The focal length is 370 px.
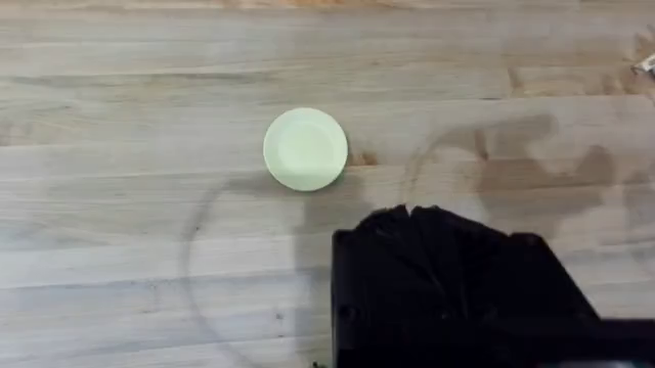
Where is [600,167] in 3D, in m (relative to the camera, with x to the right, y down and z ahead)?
(0.411, -0.031, 0.556)

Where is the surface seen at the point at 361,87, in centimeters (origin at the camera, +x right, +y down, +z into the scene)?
(5.3, -14.3, 53.0)

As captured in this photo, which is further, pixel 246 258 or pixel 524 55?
pixel 524 55

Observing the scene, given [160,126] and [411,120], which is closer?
[160,126]

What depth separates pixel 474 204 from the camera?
21.07 inches

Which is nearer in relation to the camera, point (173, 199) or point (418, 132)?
point (173, 199)

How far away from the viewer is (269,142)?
0.511 metres

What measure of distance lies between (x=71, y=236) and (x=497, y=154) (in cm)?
59.4

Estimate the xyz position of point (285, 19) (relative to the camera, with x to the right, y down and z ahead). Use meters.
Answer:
(-0.056, -0.237, 0.525)

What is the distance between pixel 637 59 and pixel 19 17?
88.5 centimetres

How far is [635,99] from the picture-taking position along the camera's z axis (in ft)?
1.860

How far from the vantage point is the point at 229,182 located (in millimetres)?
506

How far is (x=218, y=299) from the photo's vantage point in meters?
0.497

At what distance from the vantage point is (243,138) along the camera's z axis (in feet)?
1.675

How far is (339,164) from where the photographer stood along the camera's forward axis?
1.682ft

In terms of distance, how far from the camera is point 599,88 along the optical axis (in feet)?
1.846

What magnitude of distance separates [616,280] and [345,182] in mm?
428

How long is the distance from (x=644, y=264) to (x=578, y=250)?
106 mm

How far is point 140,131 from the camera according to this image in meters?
0.499

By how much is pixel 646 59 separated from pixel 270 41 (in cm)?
55.5

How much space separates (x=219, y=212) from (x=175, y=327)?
6.34 inches
